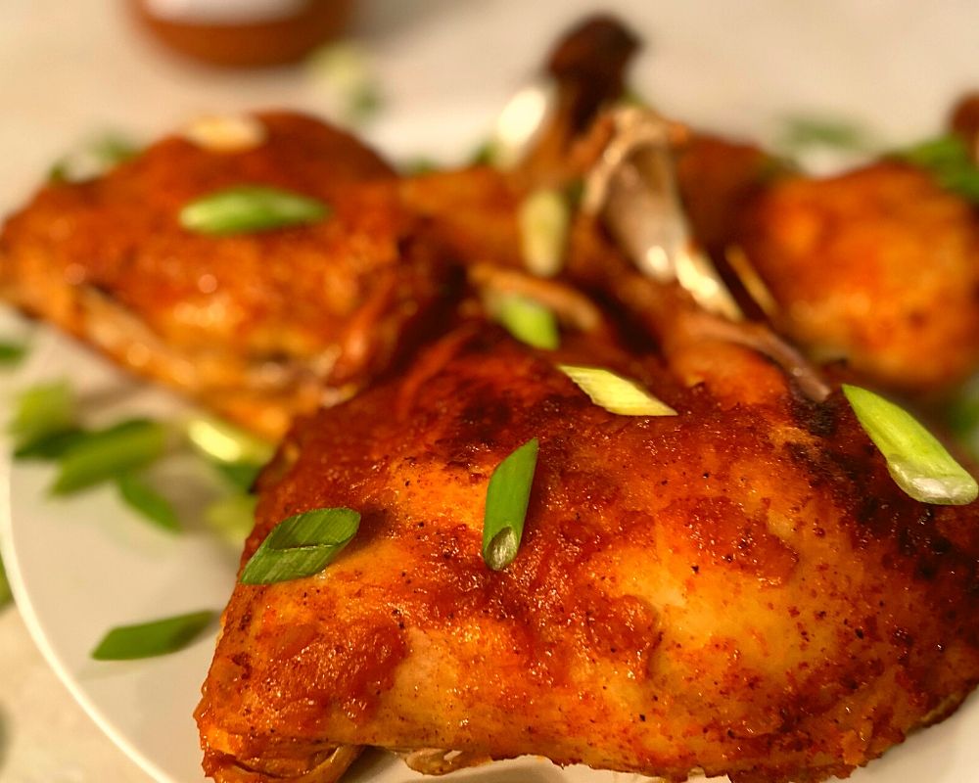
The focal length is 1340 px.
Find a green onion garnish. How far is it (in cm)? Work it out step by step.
Location: (251, 210)
Edge pixels: (180, 214), (327, 207)
Span in pixels = sqrt((327 - 180)**2 + (214 - 207)**2) = 147 px
Actual span ~ 2.6 cm
Depth = focal length * actual span / span in pixels = 1340 * 2.6 / 147 = 23.7 cm
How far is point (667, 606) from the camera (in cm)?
17.1
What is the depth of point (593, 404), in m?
0.19
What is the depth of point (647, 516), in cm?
17.5
